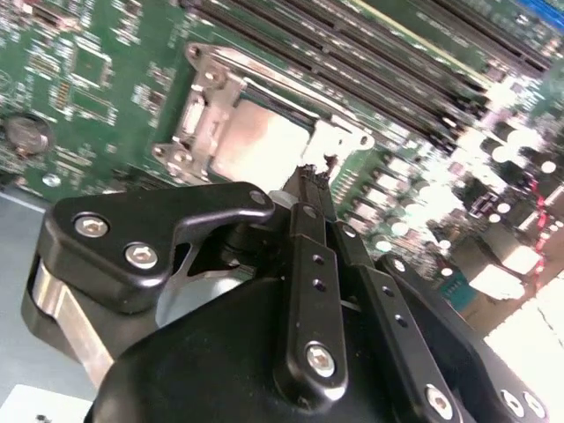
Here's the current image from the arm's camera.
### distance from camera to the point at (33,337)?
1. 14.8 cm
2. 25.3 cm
1. 14.8 cm

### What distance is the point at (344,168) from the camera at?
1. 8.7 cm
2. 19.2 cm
2. 19.2 cm

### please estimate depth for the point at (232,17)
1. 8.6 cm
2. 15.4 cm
2. 15.4 cm

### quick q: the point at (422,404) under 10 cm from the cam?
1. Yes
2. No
1. Yes

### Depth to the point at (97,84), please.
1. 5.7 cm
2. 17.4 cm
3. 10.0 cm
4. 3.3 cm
2. 17.4 cm

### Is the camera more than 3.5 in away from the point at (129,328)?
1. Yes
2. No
2. No

